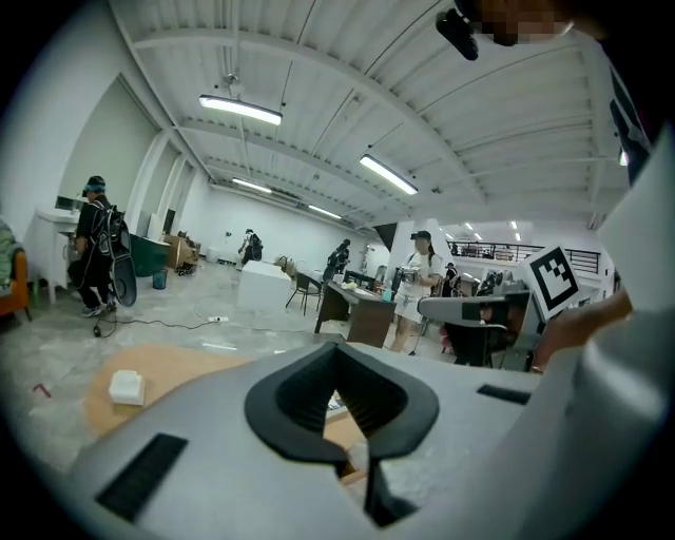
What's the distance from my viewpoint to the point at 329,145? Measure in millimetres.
2321 millimetres
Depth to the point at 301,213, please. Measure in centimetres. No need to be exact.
488 centimetres
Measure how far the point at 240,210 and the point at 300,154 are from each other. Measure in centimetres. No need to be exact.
285 centimetres
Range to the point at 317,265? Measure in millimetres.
5190 millimetres
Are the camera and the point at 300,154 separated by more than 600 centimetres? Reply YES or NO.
NO
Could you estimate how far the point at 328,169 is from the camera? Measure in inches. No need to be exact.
114 inches
